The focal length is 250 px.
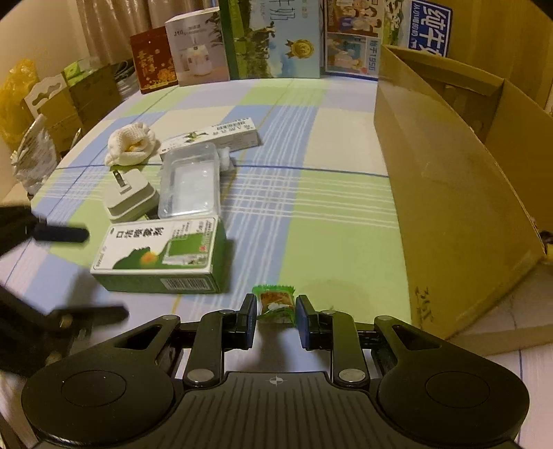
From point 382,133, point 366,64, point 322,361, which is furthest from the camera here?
point 366,64

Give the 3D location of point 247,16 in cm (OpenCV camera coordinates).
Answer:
(-5.5, -45.0, 37.7)

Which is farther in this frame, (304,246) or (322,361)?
(304,246)

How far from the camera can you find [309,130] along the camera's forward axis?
338 millimetres

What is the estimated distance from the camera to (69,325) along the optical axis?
10.3 centimetres

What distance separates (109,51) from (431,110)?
2.033 m

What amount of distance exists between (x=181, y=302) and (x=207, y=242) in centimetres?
5.4

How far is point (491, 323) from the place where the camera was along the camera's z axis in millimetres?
86

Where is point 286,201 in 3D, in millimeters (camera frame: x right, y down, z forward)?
(11, -38, 255)

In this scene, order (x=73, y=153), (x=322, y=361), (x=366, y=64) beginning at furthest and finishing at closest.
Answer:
(x=366, y=64), (x=73, y=153), (x=322, y=361)

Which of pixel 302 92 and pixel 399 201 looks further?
pixel 302 92

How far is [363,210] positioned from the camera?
24.1cm

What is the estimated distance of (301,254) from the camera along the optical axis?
8.48 inches

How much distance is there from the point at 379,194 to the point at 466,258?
166mm

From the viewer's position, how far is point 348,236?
0.224m

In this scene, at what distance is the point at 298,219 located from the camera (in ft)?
0.784

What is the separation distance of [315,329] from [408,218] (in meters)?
0.149

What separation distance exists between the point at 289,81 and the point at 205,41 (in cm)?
21.0

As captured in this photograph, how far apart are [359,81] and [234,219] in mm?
454

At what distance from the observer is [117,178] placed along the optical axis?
24.8 cm

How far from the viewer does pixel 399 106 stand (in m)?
0.204

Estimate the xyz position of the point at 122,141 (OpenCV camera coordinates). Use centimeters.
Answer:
(-20.9, -13.4, 29.2)

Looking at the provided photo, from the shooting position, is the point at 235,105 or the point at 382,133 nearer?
the point at 382,133
